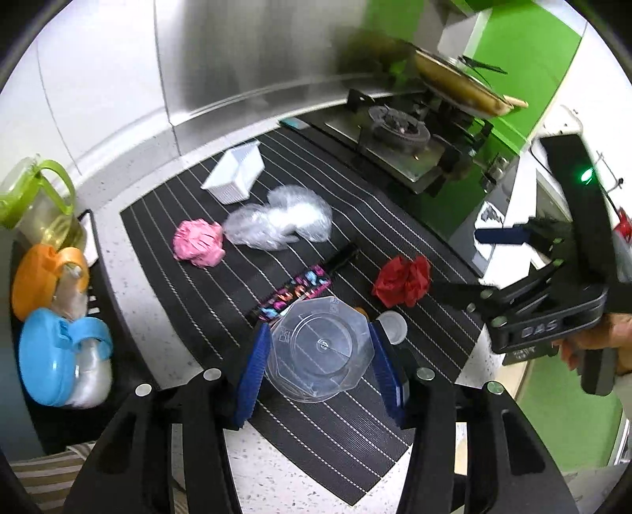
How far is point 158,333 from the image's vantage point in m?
0.19

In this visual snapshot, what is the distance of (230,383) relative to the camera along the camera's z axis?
70 millimetres

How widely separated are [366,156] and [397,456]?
0.39 m

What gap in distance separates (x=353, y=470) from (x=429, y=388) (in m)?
0.17

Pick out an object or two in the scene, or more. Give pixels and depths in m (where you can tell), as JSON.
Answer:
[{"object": "clear plastic cup", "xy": [320, 350]}, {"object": "pan", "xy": [454, 83], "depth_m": 0.392}]

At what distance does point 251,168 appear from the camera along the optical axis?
266mm

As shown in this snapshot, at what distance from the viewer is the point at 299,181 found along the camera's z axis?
307 mm

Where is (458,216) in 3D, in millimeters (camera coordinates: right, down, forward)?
(213, -78, 320)

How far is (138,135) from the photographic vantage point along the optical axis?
0.23 metres

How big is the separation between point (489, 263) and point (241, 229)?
0.34m

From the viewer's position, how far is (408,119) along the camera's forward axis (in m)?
0.38

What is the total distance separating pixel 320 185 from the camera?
0.31 meters

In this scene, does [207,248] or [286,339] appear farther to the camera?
[207,248]

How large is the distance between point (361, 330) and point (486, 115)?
68.9cm

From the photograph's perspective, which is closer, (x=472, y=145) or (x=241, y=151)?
(x=241, y=151)

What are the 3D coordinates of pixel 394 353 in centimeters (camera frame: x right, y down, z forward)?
(3.0, 3.4, 8.8)

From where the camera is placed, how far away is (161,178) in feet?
0.93

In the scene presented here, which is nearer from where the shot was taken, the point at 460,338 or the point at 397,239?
the point at 460,338
